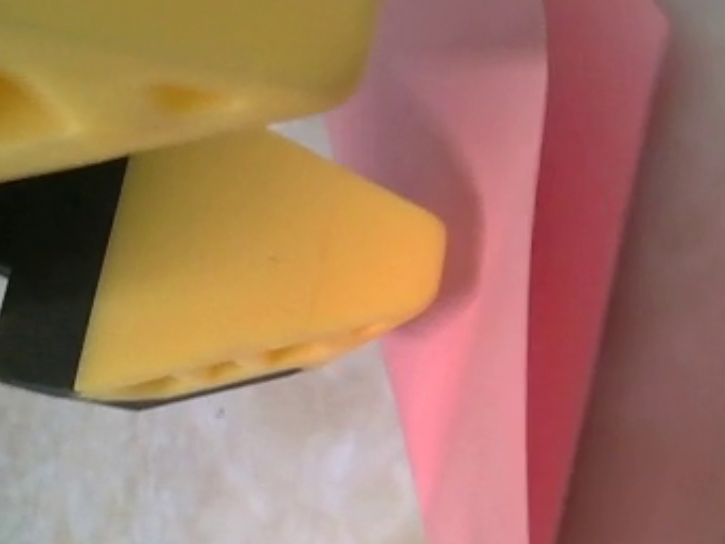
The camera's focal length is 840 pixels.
Query: Tell me whether point [32, 413] is closer to the camera than point [190, 294]. Return a boolean.
Result: false
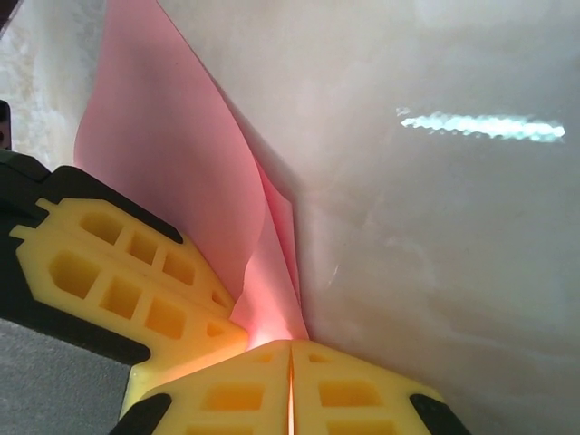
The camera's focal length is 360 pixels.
Query: Tell me whether point [171, 149] is closer to the camera than point [407, 224]. Return a boolean.
Result: false
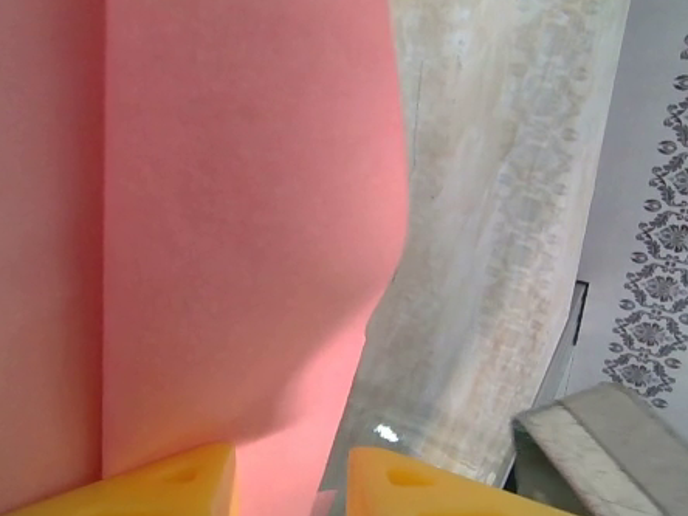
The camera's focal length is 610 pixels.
Query: Tell me whether point [205, 513] is closer to the camera than point [425, 143]. Return a boolean.
Result: true
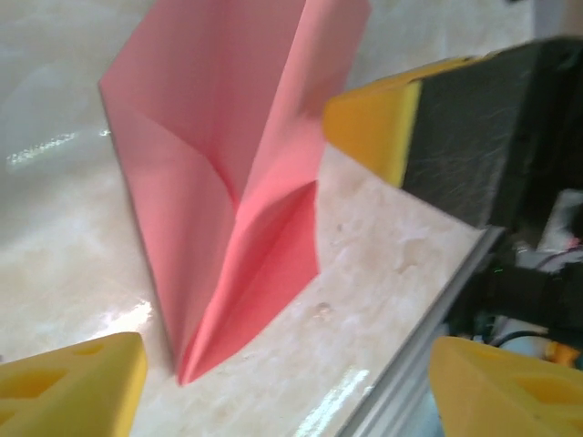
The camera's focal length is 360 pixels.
Query: Tell me whether point [79, 387] is closer to the camera than point [86, 110]. Return a boolean.
Result: true
